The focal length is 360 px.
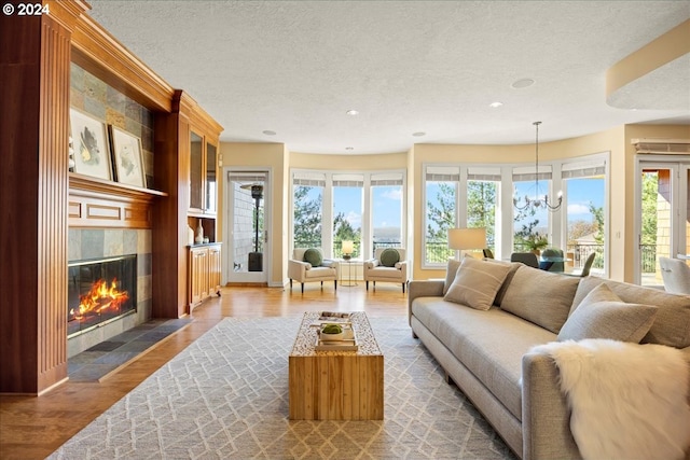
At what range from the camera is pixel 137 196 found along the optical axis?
12.9ft

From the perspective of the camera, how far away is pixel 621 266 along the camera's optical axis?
5.53 m

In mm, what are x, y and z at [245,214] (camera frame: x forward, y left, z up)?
(7059, 1963, 297)

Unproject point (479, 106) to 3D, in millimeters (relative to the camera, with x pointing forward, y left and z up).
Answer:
(4680, -1751, 1618)

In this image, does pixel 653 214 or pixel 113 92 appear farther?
pixel 653 214

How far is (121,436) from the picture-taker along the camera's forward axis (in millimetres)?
1928

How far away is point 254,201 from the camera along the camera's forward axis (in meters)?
7.09

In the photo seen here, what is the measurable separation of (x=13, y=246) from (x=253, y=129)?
161 inches

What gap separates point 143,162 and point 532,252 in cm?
512

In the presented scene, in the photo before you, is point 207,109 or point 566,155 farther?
point 566,155

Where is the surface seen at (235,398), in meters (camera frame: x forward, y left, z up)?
(2.38, 0.73, -1.12)

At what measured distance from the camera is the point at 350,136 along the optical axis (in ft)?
20.4

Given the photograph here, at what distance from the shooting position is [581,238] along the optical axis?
6332 mm

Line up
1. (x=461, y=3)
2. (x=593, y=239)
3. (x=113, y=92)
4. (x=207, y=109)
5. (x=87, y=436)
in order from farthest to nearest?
(x=593, y=239), (x=207, y=109), (x=113, y=92), (x=461, y=3), (x=87, y=436)

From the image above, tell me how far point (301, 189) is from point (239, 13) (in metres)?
5.11

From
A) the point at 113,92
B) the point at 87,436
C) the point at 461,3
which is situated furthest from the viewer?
the point at 113,92

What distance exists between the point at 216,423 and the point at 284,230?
16.9ft

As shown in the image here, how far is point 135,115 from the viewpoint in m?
4.03

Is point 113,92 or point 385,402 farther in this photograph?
point 113,92

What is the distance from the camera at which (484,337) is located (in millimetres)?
2201

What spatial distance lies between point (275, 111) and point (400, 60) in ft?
7.12

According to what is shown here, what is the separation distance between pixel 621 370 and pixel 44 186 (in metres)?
3.40

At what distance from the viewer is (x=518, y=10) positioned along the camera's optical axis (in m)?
2.62
